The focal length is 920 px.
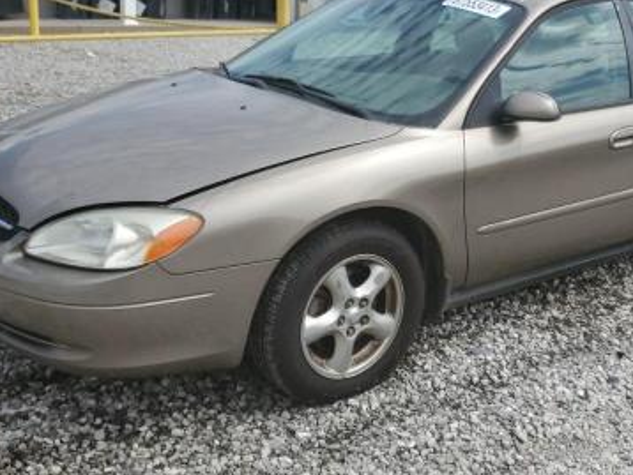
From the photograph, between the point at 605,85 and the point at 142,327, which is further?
the point at 605,85

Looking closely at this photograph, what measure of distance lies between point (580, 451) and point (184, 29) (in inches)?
537

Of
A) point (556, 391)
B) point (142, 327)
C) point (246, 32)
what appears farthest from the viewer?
point (246, 32)

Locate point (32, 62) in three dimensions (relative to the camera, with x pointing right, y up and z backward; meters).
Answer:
(-3.46, 2.16, -11.66)

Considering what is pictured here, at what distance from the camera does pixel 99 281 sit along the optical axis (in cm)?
288

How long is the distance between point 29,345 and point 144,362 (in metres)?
0.38

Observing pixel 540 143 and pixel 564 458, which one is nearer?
pixel 564 458

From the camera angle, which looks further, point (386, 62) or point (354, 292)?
point (386, 62)

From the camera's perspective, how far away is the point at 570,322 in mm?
4141

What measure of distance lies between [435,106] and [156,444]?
1.59 metres

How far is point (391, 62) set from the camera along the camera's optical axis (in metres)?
3.87

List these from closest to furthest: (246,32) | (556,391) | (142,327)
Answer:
1. (142,327)
2. (556,391)
3. (246,32)

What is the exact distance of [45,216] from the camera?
119 inches

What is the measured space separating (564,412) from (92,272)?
5.74 feet

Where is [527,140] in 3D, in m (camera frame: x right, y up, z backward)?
(0.85, 0.39, -3.65)

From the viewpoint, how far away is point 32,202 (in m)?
3.11

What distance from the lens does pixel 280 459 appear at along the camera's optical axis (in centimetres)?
308

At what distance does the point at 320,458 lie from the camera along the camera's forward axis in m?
3.09

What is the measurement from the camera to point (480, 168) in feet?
11.5

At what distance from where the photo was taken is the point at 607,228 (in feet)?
13.4

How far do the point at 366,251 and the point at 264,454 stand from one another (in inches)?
30.1

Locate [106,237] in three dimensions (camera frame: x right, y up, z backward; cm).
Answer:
(-64, 0, -294)

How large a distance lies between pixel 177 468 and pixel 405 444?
2.48 ft
